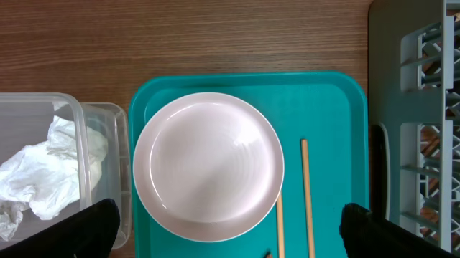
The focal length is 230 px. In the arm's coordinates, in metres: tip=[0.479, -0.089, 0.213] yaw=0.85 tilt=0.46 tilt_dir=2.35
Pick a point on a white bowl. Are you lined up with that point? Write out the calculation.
White bowl: pixel (208, 165)
Spot straight below the gripper: (224, 155)
Gap right in the picture ≈ -0.020 m
Gap up in the picture ≈ -0.014 m
Picture right, in the arm's axes = (cos(yaw), sin(yaw)) = (cos(0.85), sin(0.85)) = (0.660, 0.751)
Picture up, in the arm's axes = (-sin(yaw), cos(yaw)) = (-0.751, 0.660)
Move = gap right × picture right + gap up × picture up = -0.020 × (0.660, 0.751) + (-0.014) × (-0.751, 0.660) = (-0.003, -0.024) m
Goal = tip + move = (0.479, -0.089) + (-0.003, -0.024) = (0.476, -0.113) m
Length of the move = √((-0.003)² + (-0.024)²) = 0.024 m
Lined up (within 0.02 m)? 0.024 ≥ 0.02, so no
